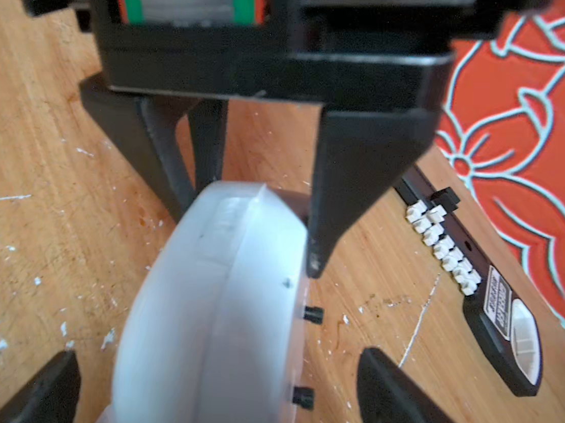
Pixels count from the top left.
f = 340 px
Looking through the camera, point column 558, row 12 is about 45cm away.
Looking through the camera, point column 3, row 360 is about 11cm away.
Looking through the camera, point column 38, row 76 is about 16cm away.
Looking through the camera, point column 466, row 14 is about 7cm away.
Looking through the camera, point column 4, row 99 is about 14cm away.
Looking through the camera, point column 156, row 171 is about 11cm away.
